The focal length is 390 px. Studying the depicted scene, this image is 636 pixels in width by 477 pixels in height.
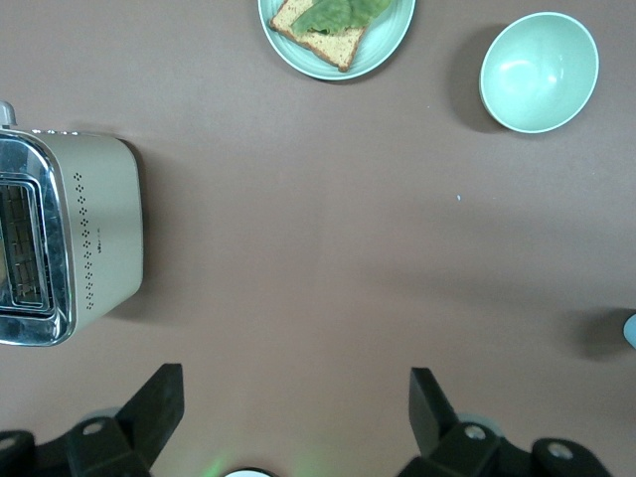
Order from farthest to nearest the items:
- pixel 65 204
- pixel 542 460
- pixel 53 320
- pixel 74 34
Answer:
pixel 74 34, pixel 53 320, pixel 65 204, pixel 542 460

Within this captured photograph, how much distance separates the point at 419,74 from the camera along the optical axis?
1.691 feet

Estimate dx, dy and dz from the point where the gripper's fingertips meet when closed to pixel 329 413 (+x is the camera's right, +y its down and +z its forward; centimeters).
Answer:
(2.4, 22.6, 48.2)

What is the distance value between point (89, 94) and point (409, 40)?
1.503 feet

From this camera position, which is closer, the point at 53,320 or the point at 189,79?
the point at 53,320

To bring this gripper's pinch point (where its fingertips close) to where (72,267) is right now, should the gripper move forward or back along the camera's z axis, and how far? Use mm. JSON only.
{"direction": "forward", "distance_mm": 276}

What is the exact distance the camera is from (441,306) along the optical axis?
58.8 centimetres

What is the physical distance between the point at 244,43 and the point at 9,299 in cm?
43.7

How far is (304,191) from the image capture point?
0.563 meters

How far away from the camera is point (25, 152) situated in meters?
0.403

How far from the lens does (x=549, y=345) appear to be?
589 millimetres

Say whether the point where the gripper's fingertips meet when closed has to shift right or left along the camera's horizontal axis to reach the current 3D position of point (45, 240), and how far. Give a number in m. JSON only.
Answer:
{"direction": "left", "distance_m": 0.298}

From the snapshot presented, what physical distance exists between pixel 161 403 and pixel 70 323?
0.415m

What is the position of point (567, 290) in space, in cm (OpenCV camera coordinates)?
(36.7, 7.1, 56.7)

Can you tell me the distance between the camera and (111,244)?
0.508 meters

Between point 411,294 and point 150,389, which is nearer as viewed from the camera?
point 150,389

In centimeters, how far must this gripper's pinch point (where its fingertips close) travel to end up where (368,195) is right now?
42.2

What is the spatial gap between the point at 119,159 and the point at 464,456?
558 mm

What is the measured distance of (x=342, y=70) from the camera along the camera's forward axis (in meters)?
0.508

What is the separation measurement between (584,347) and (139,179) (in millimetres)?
724

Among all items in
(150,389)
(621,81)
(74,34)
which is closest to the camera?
(150,389)

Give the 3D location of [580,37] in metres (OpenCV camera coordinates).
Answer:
(0.306, -0.243, 0.451)

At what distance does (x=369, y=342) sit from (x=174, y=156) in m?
0.411

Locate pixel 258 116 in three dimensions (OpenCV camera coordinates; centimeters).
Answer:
(-8.8, -17.8, 54.3)

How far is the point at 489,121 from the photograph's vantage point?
52.2 cm

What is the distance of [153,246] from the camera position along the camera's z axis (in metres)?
0.600

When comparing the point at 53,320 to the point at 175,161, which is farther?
the point at 175,161
